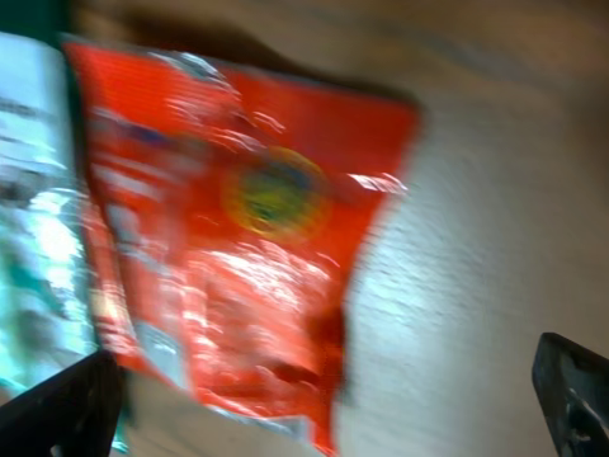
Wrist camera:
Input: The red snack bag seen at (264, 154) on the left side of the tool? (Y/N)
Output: Y.
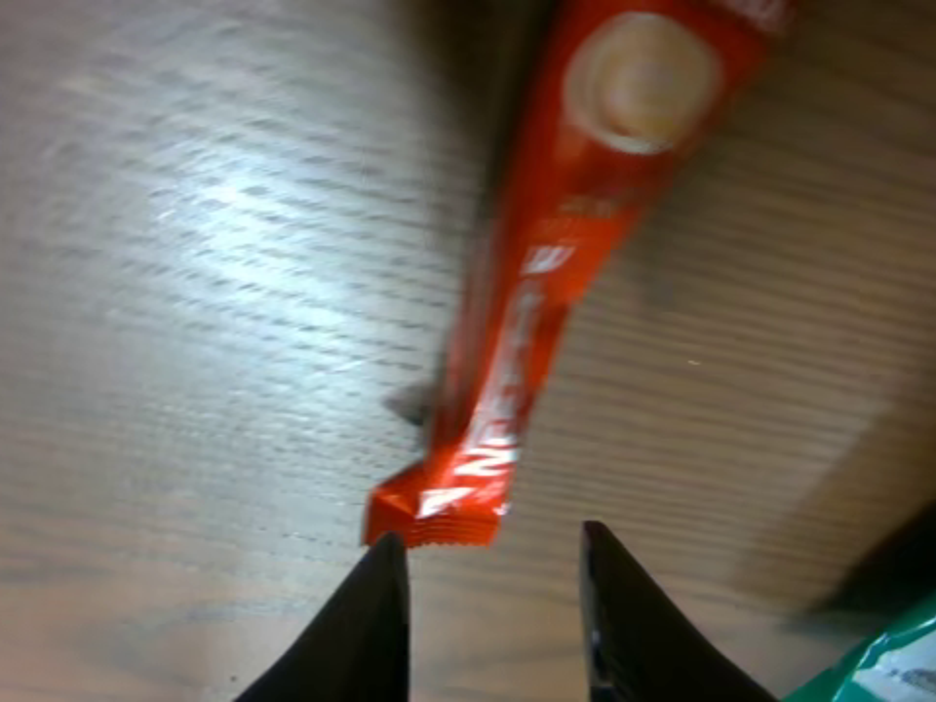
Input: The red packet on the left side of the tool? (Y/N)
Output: N.
